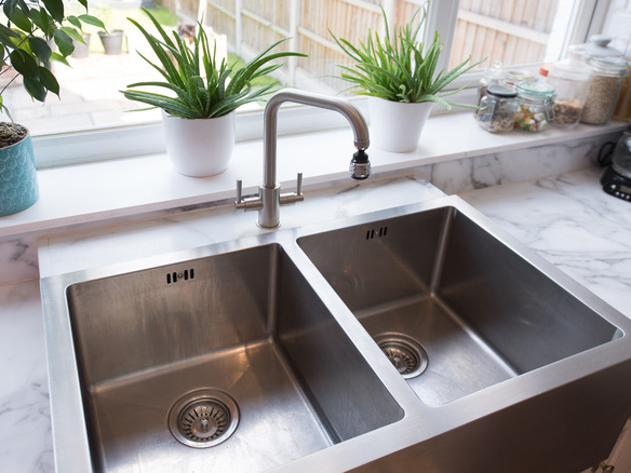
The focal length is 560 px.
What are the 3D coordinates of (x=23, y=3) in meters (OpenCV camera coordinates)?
(-0.43, -0.34, 0.81)

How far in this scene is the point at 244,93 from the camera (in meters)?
1.11

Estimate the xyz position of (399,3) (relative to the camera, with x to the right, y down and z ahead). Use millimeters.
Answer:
(217, -606, 1479)

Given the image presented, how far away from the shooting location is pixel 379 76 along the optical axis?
50.9 inches

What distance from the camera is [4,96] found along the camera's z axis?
119 centimetres

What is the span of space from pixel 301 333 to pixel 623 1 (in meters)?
1.34

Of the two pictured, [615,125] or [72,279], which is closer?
[72,279]

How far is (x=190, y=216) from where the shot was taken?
1185 mm

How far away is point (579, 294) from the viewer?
1.02 meters

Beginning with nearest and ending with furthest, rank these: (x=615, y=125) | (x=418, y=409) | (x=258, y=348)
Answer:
1. (x=418, y=409)
2. (x=258, y=348)
3. (x=615, y=125)

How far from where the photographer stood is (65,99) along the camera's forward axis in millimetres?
1231

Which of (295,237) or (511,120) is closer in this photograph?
(295,237)

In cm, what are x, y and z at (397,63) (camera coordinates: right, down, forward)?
(18, -39, 127)

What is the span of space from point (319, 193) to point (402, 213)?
0.21 meters

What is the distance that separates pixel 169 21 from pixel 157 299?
65 cm

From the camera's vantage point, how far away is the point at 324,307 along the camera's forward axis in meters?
0.95

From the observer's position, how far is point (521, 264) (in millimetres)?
1118

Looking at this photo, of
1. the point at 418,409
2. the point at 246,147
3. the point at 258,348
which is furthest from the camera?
the point at 246,147

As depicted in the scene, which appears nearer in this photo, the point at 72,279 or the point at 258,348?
the point at 72,279

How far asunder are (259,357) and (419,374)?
0.32 meters

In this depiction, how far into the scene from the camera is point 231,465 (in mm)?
902

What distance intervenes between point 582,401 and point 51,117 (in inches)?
45.8

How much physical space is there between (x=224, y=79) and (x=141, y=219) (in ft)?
1.09
